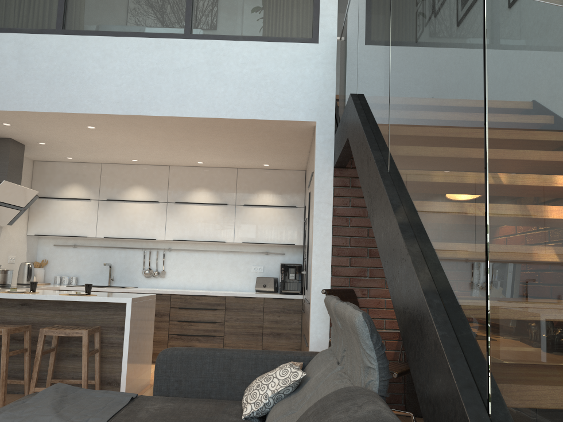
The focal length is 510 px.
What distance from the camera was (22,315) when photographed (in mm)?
4388

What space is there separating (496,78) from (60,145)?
537 centimetres

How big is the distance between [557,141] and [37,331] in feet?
14.8

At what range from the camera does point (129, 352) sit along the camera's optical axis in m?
4.18

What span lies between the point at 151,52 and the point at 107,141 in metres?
1.30

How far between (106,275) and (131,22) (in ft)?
11.1

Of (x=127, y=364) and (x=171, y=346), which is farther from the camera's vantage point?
(x=171, y=346)

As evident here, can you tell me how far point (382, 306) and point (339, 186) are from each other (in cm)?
105

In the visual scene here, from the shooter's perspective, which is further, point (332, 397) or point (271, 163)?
point (271, 163)

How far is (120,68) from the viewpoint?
4.42 metres

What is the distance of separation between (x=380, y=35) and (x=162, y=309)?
443 centimetres

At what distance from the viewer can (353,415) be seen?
1.25 m

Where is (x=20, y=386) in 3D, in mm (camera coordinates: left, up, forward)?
(2213, -1491, 4315)

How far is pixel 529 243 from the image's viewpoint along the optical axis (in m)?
0.89

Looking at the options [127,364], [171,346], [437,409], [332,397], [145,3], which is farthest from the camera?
[171,346]

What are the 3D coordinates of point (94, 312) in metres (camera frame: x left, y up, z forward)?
(1.61, -0.88, 4.39)

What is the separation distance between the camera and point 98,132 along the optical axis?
4.97 meters

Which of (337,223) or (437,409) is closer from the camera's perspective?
(437,409)

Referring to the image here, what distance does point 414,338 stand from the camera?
1.48m

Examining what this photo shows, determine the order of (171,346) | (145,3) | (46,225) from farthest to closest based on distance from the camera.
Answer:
1. (46,225)
2. (171,346)
3. (145,3)

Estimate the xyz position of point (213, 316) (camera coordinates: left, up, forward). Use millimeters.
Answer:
(798, -1237, 5945)

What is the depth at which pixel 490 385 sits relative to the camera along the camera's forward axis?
104 cm

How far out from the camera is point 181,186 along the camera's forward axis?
6.41 metres
